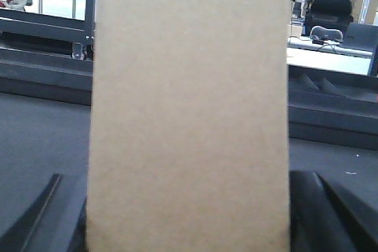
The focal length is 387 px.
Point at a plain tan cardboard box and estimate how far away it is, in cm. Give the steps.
Location: (189, 97)
Opposite edges: (92, 105), (287, 105)
Size in pixels = 287 - 92 = 195 px
Physical size ≈ 4.9 cm
Distance = focal length * physical size / size in pixels = 387 * 4.9 / 195 = 9.7 cm
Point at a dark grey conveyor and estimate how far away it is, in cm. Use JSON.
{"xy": [2, 143], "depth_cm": 71.7}
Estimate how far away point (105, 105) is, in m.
0.096
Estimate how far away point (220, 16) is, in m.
0.098
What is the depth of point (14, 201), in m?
0.564
